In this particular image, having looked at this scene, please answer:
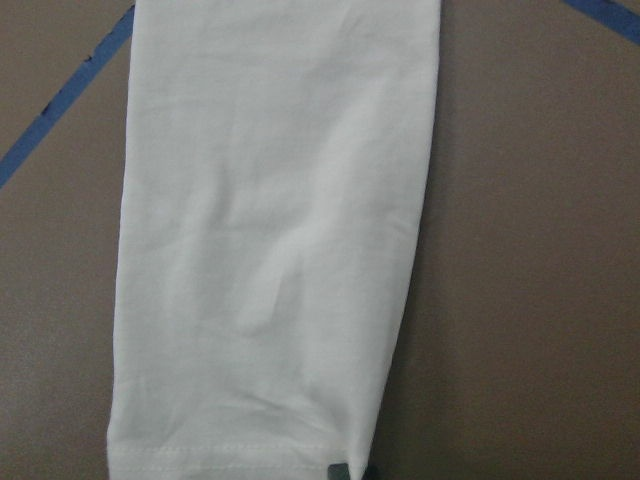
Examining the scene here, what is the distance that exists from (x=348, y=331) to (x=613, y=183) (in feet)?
0.338

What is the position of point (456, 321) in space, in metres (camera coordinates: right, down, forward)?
(0.046, 0.027, 0.158)

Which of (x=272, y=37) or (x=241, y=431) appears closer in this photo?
(x=241, y=431)

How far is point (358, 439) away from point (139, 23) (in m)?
0.189

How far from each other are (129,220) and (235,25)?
9.1 centimetres

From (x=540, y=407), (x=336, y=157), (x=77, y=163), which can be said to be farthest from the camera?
(x=77, y=163)

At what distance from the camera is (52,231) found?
191mm

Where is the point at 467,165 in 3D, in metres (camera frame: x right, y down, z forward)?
(0.053, -0.028, 0.167)

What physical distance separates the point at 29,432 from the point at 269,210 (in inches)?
4.95

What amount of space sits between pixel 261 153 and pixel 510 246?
0.097 m

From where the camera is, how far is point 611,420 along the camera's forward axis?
146mm

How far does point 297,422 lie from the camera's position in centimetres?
15.9

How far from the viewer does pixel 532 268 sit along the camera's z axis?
15.7cm

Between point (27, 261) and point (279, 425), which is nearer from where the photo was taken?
point (279, 425)

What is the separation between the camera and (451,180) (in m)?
0.167

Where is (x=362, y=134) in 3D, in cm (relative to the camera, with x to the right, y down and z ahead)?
(1.5, -4.0, 17.2)

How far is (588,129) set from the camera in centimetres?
16.2

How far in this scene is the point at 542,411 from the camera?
0.149 metres

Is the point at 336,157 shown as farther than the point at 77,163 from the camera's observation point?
No

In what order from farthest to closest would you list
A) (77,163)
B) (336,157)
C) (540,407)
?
(77,163)
(336,157)
(540,407)

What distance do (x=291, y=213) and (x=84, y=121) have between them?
3.98 inches

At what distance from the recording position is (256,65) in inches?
7.34

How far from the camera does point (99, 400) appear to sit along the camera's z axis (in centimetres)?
17.5
